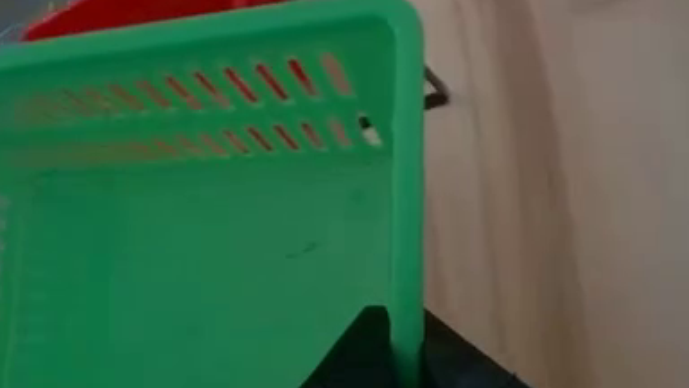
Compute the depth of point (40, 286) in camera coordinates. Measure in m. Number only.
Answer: 0.193
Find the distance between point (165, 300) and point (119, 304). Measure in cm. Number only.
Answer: 1.7
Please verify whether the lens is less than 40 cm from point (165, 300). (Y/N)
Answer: Y
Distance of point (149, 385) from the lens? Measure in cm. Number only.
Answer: 17.4
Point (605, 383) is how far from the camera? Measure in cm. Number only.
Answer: 32.3
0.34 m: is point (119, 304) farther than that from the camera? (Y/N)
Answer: N
